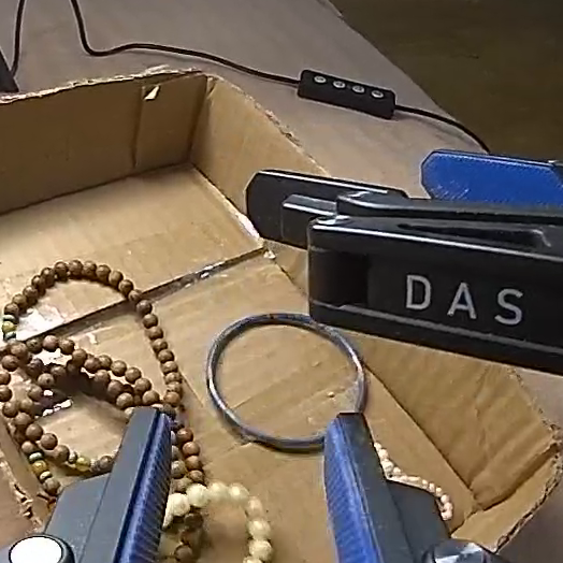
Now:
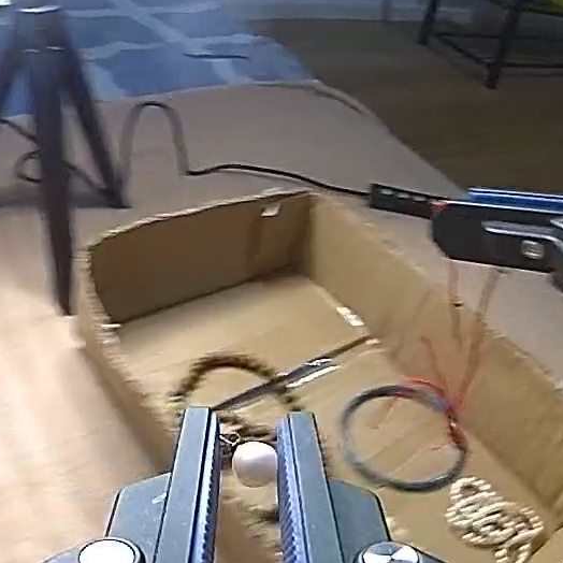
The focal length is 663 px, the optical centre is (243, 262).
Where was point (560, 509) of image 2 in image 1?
[478, 490]
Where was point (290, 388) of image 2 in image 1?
[154, 308]
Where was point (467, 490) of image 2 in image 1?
hidden
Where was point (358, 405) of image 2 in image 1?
[237, 335]
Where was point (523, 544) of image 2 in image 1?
hidden
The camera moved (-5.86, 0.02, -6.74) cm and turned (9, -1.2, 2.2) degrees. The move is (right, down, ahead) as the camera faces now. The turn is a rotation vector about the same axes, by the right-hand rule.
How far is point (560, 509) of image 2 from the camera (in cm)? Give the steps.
Match in image 1: (478, 490)
Lens distortion: too large to triangulate
Depth by eye ≈ 30.6 cm
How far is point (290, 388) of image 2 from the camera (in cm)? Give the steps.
Match in image 1: (154, 308)
Lens distortion: small
Without the rotation = (154, 308) rotated by (-9, 1.2, -2.2) degrees = (170, 418)
Disparity in x = 170 − 290 = -120 px
Pixels from centre = 170 − 243 = -73 px
Depth = (focal length × move right − pixels from centre × move ahead) ÷ disparity = (663 × (-5.86) − (-73) × (-6.74)) ÷ (-120) = (-3885.18 − 492.02) ÷ (-120) = -4377.2 ÷ (-120) = 36.5 cm
